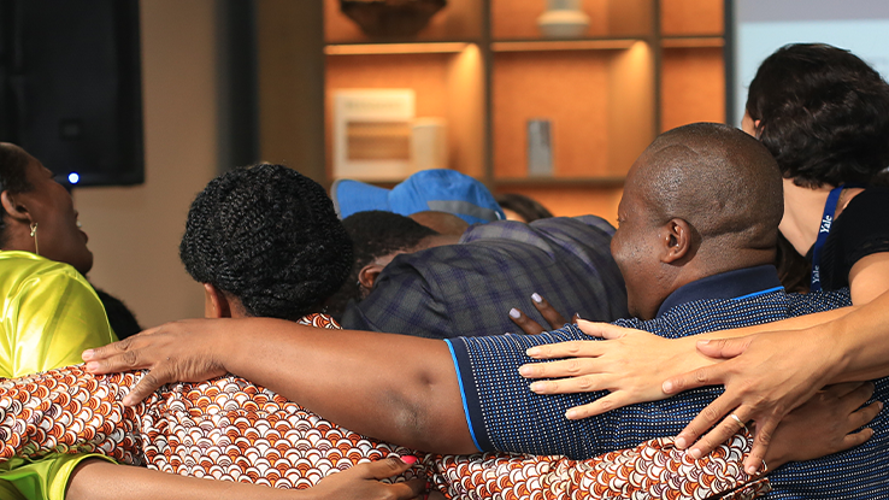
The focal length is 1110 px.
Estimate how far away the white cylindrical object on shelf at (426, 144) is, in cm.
538.3
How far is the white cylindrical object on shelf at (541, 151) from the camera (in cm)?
543.0
